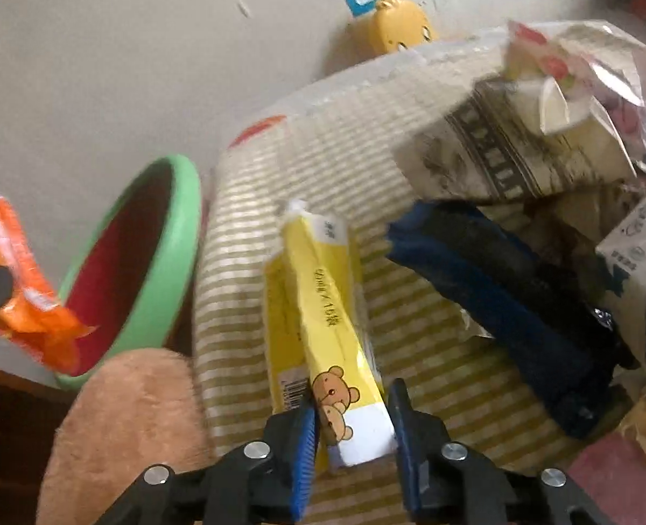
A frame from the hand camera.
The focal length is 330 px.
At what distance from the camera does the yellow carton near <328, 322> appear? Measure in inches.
4.1 in
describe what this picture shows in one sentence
A black two-jaw gripper is at a yellow carton with a bear drawing on a checked surface, with crumpled wrappers to the right and a green-rimmed bin to the left.
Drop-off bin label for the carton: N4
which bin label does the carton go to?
bin N4
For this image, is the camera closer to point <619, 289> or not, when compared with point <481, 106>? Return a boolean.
true
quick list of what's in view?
yellow bear-print carton, crumpled wrappers, checked cloth surface, green-rimmed bin, orange packet, yellow toy
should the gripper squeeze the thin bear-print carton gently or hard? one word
Gently
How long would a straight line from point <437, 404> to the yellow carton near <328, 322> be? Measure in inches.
2.6 in
